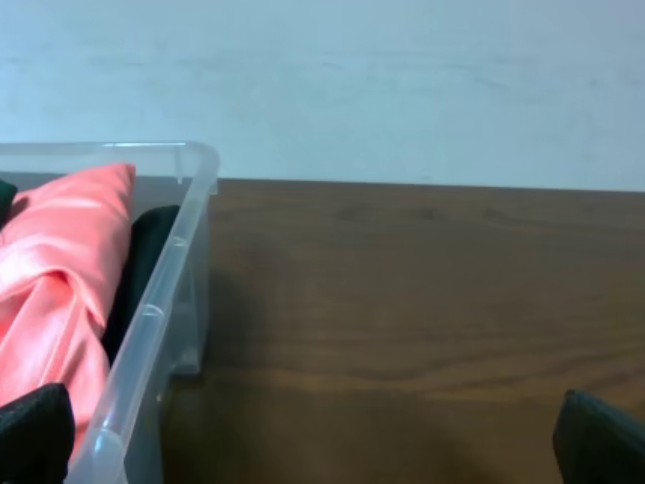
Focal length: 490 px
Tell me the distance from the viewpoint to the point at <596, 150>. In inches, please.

about 23.5 inches

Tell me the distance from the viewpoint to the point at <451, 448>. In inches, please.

about 11.3 inches

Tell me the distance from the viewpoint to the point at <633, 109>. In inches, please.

about 22.5 inches

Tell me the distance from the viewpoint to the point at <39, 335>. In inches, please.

about 6.8 inches

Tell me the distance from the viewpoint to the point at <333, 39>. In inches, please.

about 21.1 inches

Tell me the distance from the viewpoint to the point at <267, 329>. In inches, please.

about 14.8 inches

